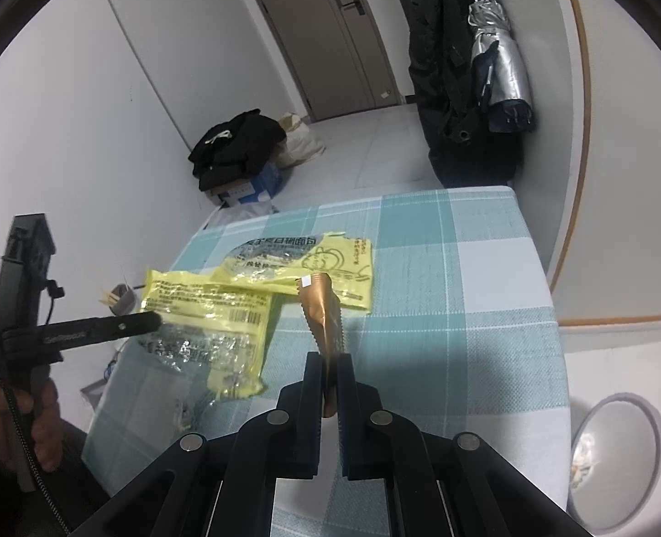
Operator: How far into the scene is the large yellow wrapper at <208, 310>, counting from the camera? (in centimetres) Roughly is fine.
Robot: ~21 cm.
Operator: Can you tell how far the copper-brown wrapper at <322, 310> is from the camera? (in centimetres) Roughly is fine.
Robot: ~12 cm.
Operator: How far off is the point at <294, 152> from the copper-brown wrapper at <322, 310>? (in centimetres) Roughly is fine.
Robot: ~161 cm.
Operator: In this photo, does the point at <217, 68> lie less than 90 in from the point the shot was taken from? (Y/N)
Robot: Y.
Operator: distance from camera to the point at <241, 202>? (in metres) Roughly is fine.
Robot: ~1.45 m.
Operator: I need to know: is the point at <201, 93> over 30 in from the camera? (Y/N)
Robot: Y.
